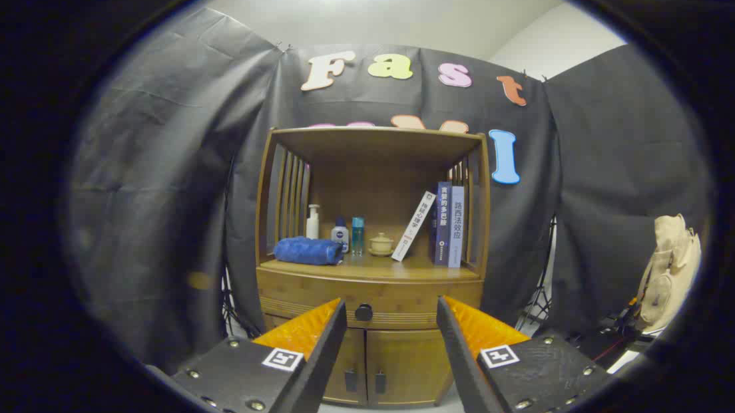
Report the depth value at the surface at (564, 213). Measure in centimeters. 79.6 centimeters
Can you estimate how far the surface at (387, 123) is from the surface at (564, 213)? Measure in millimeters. 1057 millimeters
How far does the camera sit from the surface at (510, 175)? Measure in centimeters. 84.8 centimeters
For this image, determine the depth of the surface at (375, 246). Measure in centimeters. 69.2 centimeters
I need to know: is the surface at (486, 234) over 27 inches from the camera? no
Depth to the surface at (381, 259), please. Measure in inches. 25.3 inches
